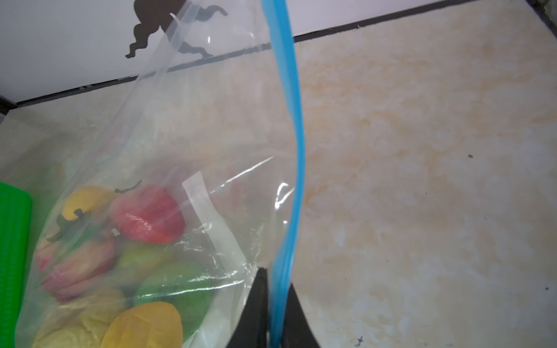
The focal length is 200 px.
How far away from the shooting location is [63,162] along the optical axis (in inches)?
15.24

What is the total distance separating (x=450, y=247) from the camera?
0.188 meters

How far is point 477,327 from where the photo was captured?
0.164m

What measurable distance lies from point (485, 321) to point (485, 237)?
66 mm

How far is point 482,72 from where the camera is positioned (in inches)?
9.58

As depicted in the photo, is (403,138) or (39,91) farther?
(39,91)

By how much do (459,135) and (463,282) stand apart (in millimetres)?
146

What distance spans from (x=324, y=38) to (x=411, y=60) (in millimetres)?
139

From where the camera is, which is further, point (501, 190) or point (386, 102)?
point (386, 102)

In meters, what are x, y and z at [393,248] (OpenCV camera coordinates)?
(0.125, 0.080, 0.199)

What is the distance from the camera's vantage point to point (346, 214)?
222 millimetres

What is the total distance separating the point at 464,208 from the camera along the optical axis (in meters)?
0.196

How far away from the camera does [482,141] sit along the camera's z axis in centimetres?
21.5

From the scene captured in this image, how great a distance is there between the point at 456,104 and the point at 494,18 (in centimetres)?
14.9

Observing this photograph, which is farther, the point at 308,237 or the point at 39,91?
the point at 39,91

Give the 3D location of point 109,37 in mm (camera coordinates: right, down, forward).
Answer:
(-332, -246, 403)

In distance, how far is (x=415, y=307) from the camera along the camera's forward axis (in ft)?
0.584

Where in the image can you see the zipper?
[296,120]
